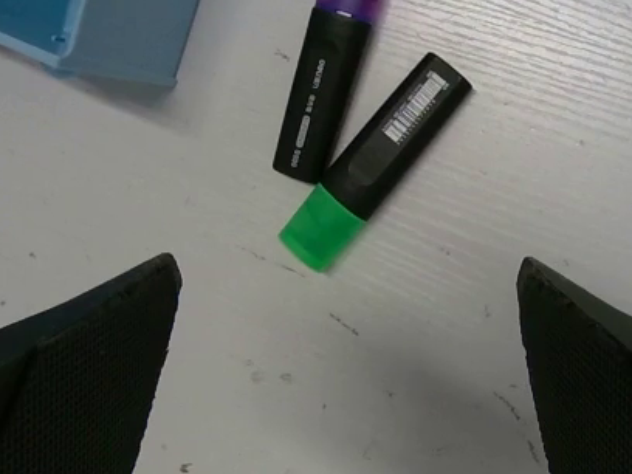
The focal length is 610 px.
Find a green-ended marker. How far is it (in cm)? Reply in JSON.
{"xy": [366, 172], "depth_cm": 25.6}
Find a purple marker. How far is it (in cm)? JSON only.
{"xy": [349, 2], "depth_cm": 25.2}
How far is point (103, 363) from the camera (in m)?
0.108
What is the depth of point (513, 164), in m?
0.253
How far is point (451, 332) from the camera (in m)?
0.265
